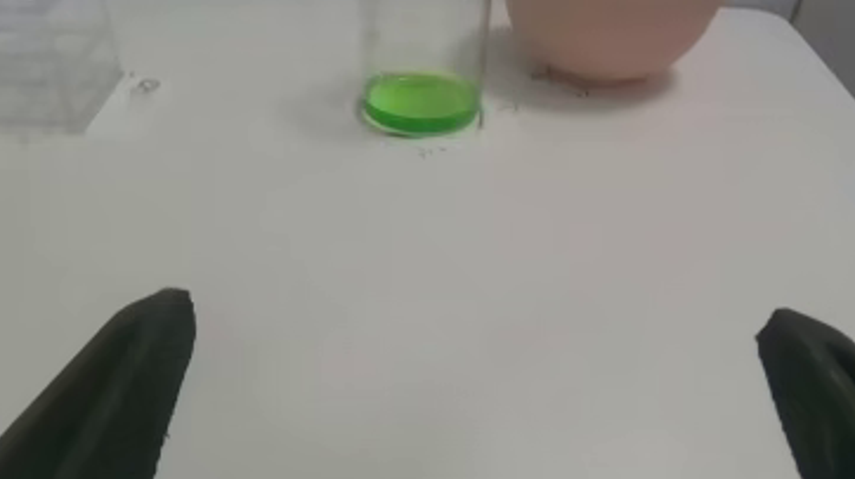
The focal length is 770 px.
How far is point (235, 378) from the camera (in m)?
0.306
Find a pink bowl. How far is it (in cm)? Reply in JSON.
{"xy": [610, 34], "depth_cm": 45.2}
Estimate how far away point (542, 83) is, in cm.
51.4
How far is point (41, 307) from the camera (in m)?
0.335
